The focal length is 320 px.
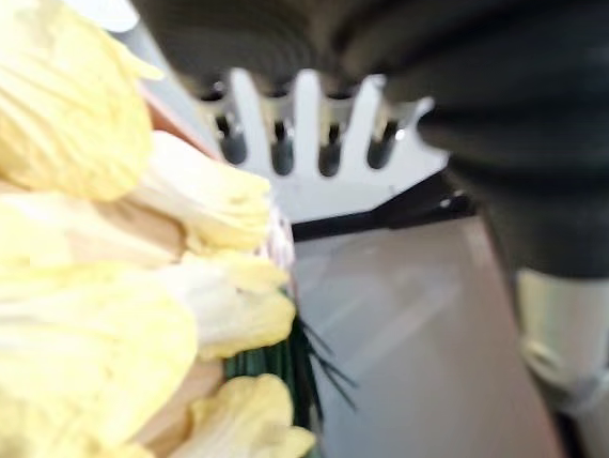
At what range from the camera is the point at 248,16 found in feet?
0.211

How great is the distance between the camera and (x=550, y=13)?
4.7 centimetres

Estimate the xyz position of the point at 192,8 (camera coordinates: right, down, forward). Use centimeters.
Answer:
(-2.1, -4.2, 6.4)

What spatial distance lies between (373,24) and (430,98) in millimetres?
15

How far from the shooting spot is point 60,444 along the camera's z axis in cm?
10.6

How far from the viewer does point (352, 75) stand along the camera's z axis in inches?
2.90

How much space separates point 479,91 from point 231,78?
65mm

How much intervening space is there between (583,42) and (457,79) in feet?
0.052

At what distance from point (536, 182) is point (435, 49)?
3.0 centimetres

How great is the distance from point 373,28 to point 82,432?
0.150 metres

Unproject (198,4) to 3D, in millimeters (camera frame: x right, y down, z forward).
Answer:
(-20, -42, 64)

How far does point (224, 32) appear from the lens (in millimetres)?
68

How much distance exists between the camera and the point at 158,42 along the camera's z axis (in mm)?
71

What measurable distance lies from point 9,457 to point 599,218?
0.169 metres

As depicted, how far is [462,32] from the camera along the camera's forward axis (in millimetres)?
46

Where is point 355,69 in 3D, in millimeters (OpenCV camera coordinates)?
(11, -33, 69)

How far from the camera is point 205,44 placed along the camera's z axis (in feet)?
0.235

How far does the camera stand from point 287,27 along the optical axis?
0.215ft
